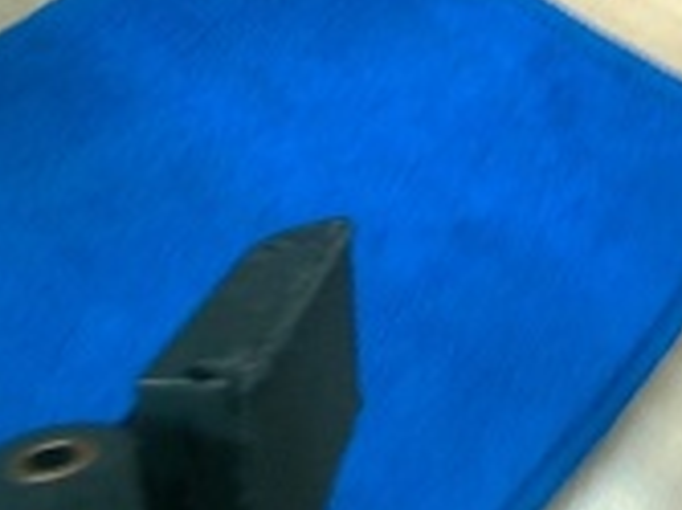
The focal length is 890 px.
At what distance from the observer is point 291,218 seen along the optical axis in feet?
0.60

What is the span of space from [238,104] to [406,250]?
0.05 m

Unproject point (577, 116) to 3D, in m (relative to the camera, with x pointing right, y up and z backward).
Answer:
(0.050, 0.029, -0.181)

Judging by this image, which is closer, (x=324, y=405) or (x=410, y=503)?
(x=324, y=405)

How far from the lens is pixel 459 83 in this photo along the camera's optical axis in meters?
0.19

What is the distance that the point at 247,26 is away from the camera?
0.21 metres

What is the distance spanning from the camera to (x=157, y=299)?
0.589 ft

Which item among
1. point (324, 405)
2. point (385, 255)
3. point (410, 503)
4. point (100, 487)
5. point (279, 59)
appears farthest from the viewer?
point (279, 59)

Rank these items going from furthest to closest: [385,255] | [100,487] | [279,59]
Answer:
[279,59]
[385,255]
[100,487]

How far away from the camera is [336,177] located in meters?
0.19

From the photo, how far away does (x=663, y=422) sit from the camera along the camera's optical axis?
149 millimetres

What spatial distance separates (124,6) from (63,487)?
165mm

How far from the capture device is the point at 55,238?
190 millimetres

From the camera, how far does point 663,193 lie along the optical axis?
6.65 inches

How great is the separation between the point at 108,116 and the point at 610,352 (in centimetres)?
11.7

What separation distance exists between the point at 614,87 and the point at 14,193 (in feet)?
0.41

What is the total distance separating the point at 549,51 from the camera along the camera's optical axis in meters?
0.19

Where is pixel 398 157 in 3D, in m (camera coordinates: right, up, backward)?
(0.013, 0.020, -0.185)

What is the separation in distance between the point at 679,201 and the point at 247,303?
4.43 inches

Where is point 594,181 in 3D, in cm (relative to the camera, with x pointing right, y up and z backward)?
(5.1, 1.5, -17.4)

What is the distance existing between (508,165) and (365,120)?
0.03 m

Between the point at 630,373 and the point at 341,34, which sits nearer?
the point at 630,373

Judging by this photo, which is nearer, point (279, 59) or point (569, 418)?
point (569, 418)
